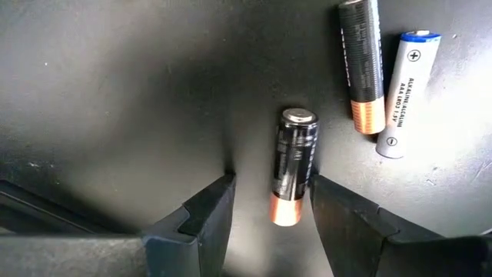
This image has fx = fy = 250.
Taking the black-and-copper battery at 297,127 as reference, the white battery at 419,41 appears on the right side in the photo.
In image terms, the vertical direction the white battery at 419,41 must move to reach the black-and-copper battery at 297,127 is down.
